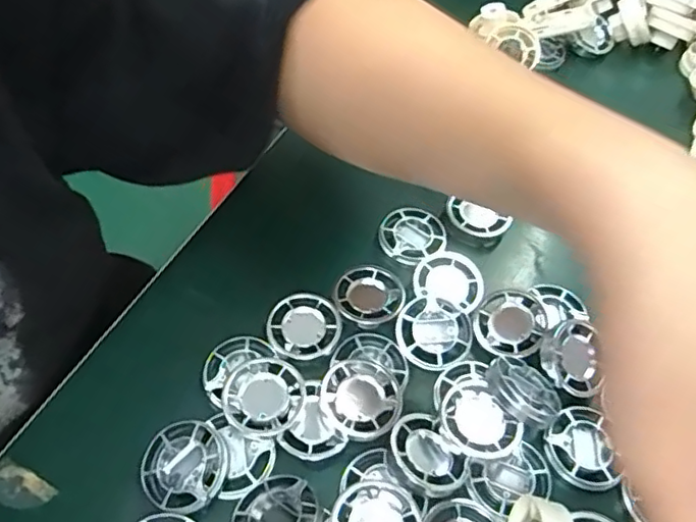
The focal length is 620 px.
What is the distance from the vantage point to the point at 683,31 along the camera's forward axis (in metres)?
0.496

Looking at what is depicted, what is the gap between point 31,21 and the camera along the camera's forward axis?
0.221 m

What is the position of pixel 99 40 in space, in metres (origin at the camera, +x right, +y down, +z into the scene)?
(-0.096, -0.086, 0.240)

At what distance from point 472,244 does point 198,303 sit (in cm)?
16.6

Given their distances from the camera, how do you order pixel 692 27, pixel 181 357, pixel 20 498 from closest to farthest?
pixel 20 498, pixel 181 357, pixel 692 27

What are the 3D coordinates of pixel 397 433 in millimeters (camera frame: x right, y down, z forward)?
(23, 80, 290)

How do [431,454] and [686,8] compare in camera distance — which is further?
[686,8]

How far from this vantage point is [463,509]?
0.280 metres

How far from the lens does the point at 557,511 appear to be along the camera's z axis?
0.837ft

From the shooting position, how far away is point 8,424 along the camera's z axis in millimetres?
332

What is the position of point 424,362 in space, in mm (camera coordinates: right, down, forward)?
(39, 52, 321)

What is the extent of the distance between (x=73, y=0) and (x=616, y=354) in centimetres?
21.8

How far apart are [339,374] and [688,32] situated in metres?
0.407

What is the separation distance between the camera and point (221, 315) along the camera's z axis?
0.341 m

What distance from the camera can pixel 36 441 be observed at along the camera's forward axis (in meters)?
0.289

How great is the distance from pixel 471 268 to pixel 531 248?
52mm

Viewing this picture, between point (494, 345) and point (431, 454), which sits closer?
point (431, 454)

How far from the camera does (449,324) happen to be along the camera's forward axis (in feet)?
1.080

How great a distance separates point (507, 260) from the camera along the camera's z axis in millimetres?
379

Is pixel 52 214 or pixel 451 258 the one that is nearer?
pixel 52 214

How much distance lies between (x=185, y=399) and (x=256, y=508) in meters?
0.072

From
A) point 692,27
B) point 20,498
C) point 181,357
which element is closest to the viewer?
point 20,498

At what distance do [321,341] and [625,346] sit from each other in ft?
0.567
